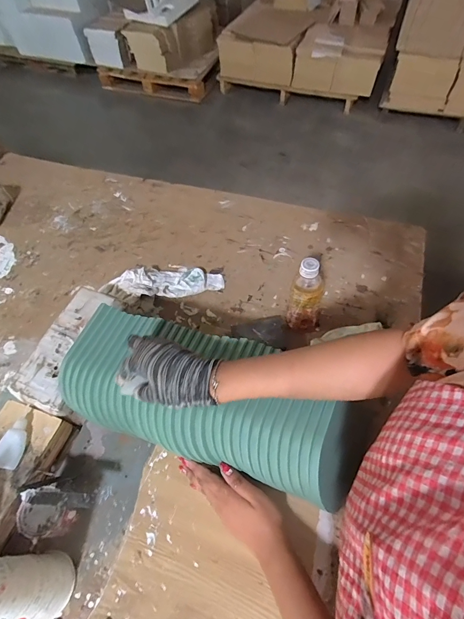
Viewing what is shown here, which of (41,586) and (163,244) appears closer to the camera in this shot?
(41,586)

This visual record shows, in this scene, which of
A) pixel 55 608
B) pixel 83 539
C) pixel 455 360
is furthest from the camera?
pixel 83 539

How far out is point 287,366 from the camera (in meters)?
0.37

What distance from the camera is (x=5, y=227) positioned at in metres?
0.88

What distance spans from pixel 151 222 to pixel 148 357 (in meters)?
0.56

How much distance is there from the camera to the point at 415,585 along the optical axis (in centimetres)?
15.2

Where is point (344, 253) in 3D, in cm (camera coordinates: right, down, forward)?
(26.4, -12.9, 77.5)

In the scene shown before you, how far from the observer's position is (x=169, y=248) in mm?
818

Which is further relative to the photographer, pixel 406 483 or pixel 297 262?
pixel 297 262

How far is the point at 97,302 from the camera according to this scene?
1.982 feet

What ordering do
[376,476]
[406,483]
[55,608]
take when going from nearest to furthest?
[406,483] → [376,476] → [55,608]

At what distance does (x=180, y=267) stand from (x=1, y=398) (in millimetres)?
446

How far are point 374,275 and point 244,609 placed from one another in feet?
2.14

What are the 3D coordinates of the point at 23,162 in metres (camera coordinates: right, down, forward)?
(-0.642, -0.451, 1.038)

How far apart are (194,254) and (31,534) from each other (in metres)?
0.61

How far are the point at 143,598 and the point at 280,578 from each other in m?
0.20

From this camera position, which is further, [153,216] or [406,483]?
[153,216]

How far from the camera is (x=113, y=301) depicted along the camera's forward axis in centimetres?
60.8

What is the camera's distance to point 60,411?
51.3cm

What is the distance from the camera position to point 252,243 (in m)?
0.81

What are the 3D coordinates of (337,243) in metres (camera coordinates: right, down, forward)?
(0.253, -0.157, 0.793)

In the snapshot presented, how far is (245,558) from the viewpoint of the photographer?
0.44m

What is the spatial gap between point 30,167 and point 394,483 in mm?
1209
